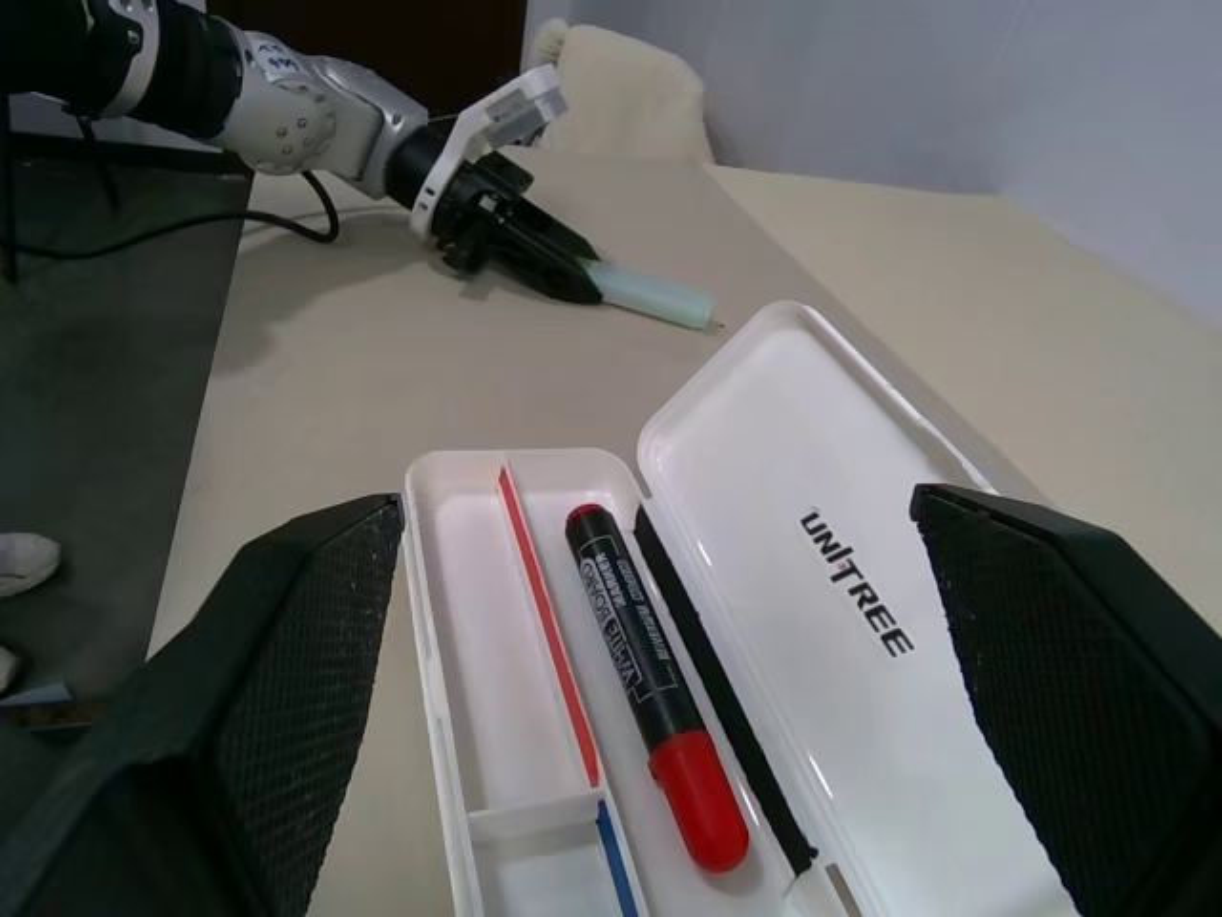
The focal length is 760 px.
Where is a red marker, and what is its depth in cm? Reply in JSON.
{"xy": [684, 765], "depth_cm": 21.3}
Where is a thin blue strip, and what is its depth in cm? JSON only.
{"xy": [604, 816], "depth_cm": 20.9}
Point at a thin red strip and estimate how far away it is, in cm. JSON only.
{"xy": [579, 721], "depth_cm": 22.3}
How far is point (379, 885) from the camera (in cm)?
19.2
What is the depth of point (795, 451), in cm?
25.2
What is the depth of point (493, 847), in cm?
20.7
